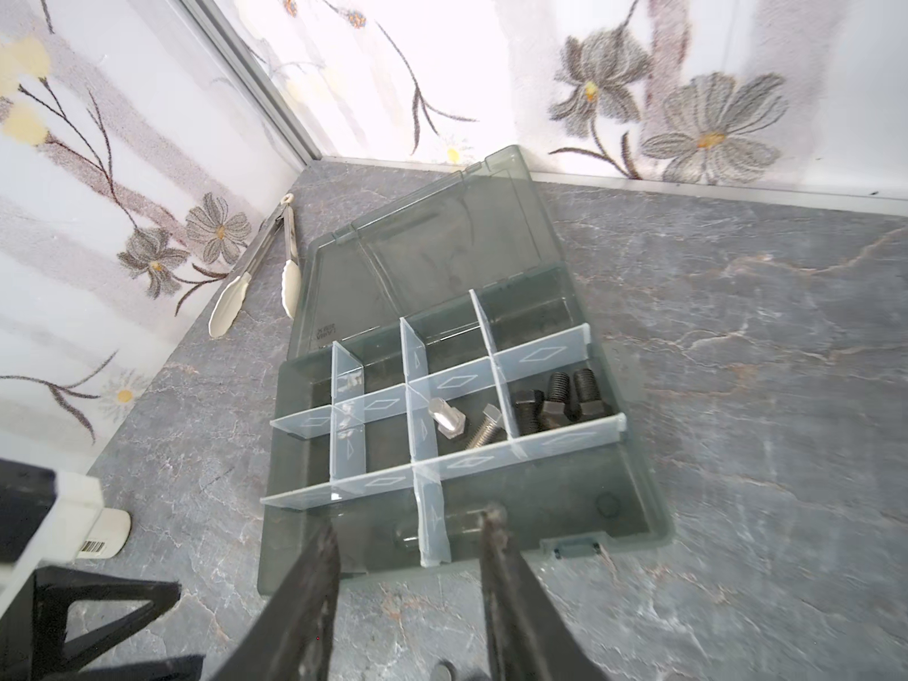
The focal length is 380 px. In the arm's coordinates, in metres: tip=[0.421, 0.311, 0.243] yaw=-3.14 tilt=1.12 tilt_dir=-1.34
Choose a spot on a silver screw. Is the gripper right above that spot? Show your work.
Silver screw: at (489, 429)
Where the gripper would land: (549, 585)
Gap right in the picture ≈ -0.022 m
Gap up in the picture ≈ 0.101 m
Picture right, in the arm's axes = (cos(yaw), sin(yaw)) = (cos(-3.14), sin(-3.14)) = (-1.000, -0.002)
Picture up, in the arm's axes = (-sin(yaw), cos(yaw)) = (0.002, -1.000)
Move = gap right × picture right + gap up × picture up = -0.022 × (-1.000, -0.002) + 0.101 × (0.002, -1.000) = (0.022, -0.101) m
Target = tip + move = (0.421, 0.311) + (0.022, -0.101) = (0.443, 0.210) m
Length of the move = √(0.022² + (-0.101)²) = 0.103 m
Lined up (within 0.02 m)? 0.103 ≥ 0.02, so no
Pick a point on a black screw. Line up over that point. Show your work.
Black screw: at (526, 398)
Where the gripper would land: (549, 585)
Gap right in the picture ≈ 0.013 m (as if seen from straight overhead; perspective puts the point's pixel left of the landing spot)
Gap up in the picture ≈ 0.115 m
Picture right, in the arm's axes = (cos(yaw), sin(yaw)) = (cos(-3.14), sin(-3.14)) = (-1.000, -0.002)
Picture up, in the arm's axes = (-sin(yaw), cos(yaw)) = (0.002, -1.000)
Move = gap right × picture right + gap up × picture up = 0.013 × (-1.000, -0.002) + 0.115 × (0.002, -1.000) = (-0.013, -0.115) m
Target = tip + move = (0.421, 0.311) + (-0.013, -0.115) = (0.408, 0.196) m
Length of the move = √((-0.013)² + (-0.115)²) = 0.116 m
Lined up to begin with (within 0.02 m)? 0.116 ≥ 0.02, so no
